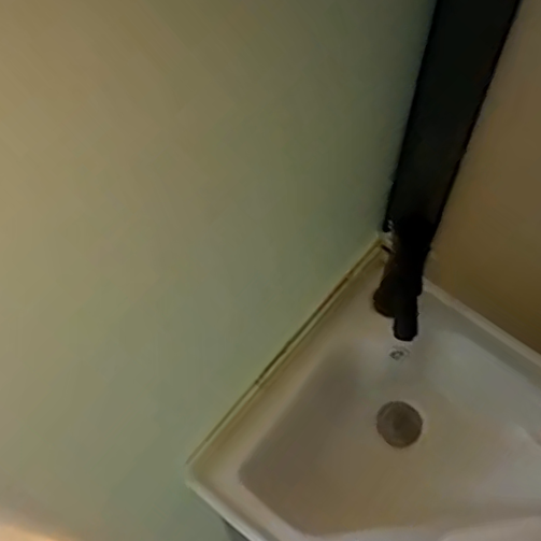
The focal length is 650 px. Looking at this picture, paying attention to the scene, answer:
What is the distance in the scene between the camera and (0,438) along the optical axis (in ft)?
2.55

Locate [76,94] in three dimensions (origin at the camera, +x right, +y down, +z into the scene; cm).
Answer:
(-21.4, -19.6, 72.3)

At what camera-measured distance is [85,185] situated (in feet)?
2.58

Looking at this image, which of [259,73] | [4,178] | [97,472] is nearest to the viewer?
[259,73]

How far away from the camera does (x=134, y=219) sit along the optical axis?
80.7 cm

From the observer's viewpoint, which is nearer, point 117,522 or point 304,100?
point 304,100

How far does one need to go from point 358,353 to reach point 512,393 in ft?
0.65

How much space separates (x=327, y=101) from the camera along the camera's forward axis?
69.2 cm

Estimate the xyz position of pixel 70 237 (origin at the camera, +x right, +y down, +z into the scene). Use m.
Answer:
(-0.235, -0.041, 0.790)

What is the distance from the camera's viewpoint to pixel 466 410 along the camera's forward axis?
820 millimetres

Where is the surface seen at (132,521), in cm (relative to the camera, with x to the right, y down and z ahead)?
(-17.1, 31.2, 87.1)

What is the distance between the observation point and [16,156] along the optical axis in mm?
749

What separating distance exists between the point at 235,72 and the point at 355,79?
133mm

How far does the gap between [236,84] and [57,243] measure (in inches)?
11.19

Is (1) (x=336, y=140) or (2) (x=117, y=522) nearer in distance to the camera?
(1) (x=336, y=140)

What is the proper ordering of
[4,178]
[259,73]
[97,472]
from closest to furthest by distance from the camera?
[259,73] → [4,178] → [97,472]

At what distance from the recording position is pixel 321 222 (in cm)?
80.5

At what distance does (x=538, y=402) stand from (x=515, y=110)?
35.6 centimetres

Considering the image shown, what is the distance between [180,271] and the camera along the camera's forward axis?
826 millimetres

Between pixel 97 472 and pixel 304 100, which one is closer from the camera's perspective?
pixel 304 100

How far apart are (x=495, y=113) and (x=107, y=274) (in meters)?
0.49

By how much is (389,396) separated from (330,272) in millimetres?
180

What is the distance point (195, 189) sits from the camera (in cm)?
79.9
